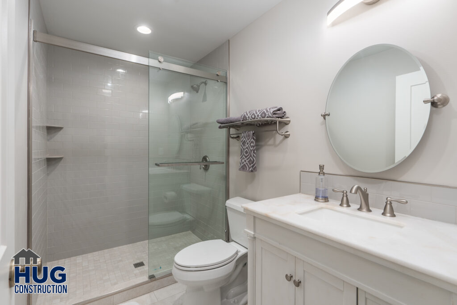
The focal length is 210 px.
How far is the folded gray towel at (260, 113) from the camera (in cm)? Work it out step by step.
Edges: (240, 116), (286, 112)
True size ≈ 34.9 cm
Size in the image = √((286 - 240)² + (116 - 112)²) = 46 px
Depth = focal length · true size / size in the image = 210 · 34.9 / 46 = 159.3 cm
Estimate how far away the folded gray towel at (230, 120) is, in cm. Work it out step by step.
Edges: (216, 122), (241, 118)
True size ≈ 23.2 cm
Size in the image = √((241 - 216)² + (122 - 118)²) = 25 px
Depth = focal length · true size / size in the image = 210 · 23.2 / 25 = 194.9 cm
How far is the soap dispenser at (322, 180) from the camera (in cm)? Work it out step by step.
Edges: (321, 164), (321, 202)
True size ≈ 23.8 cm
Size in the image = 202 - 164 = 38 px
Depth = focal length · true size / size in the image = 210 · 23.8 / 38 = 131.5 cm
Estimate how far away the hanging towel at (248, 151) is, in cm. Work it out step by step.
Edges: (247, 130), (247, 172)
True size ≈ 35.8 cm
Size in the image = 172 - 130 = 42 px
Depth = focal length · true size / size in the image = 210 · 35.8 / 42 = 179.0 cm
